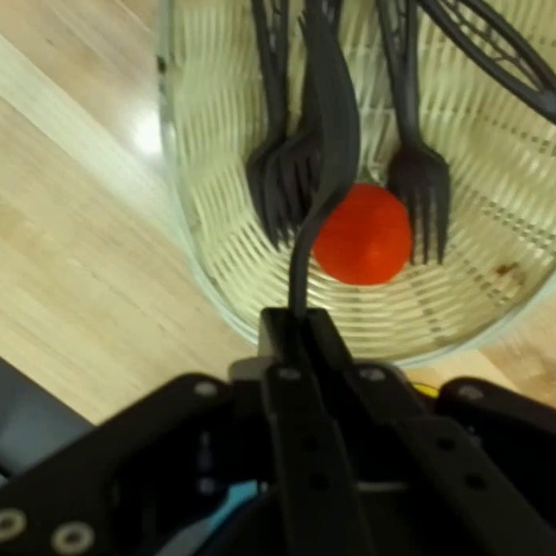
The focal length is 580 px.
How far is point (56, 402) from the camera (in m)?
2.117
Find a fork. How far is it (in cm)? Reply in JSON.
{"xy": [420, 189], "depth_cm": 25.3}
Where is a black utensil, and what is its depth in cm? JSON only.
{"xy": [339, 119], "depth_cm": 14.9}
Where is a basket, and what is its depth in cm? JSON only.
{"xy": [519, 198], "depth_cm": 23.1}
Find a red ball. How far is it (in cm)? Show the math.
Location: (363, 238)
Edges: (336, 279), (399, 201)
Span in pixels = √((399 - 336)² + (279 - 201)²) = 100 px
Physical span ≈ 4.3 cm
Distance from the camera = focal length · physical span / span in pixels = 580 · 4.3 / 100 = 24.9 cm
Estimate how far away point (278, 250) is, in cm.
27.0
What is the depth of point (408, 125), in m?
0.244
